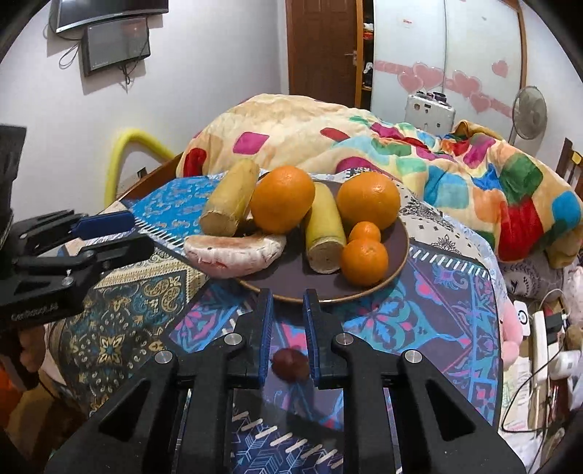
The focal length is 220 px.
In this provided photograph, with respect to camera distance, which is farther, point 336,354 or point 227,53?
point 227,53

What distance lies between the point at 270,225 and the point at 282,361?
10.7 cm

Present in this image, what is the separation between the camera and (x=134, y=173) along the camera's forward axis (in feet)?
3.510

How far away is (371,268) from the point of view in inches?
5.89

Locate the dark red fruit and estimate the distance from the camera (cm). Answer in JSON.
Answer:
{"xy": [290, 364], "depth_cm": 12.4}

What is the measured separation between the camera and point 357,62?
1337 millimetres

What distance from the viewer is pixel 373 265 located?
0.149m

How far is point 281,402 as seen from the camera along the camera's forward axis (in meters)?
0.115

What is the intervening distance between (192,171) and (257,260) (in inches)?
23.61

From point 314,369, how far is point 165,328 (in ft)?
0.466

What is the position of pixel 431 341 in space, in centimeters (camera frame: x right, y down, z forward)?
(11.5, 7.8, 13.7)

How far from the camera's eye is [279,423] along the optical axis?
10.4cm

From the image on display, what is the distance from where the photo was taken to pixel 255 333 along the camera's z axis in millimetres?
80

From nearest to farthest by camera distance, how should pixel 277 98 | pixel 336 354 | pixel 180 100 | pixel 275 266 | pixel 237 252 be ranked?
pixel 336 354 < pixel 237 252 < pixel 275 266 < pixel 277 98 < pixel 180 100

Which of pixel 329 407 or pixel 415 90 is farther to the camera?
pixel 415 90

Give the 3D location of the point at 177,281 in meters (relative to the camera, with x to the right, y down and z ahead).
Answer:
(-0.101, 0.037, 0.194)

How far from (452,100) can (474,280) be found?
1919 mm

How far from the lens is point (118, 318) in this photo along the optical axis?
0.156m
